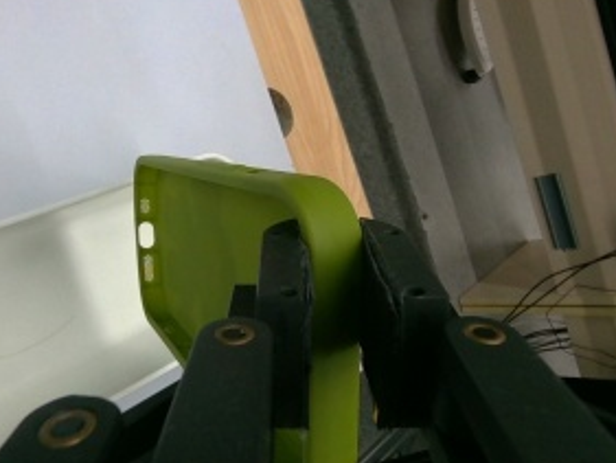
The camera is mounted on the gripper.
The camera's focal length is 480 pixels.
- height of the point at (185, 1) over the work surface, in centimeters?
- about 0.0 centimeters
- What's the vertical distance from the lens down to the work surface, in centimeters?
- about 32.4 centimeters
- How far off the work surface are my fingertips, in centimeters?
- about 24.2 centimeters
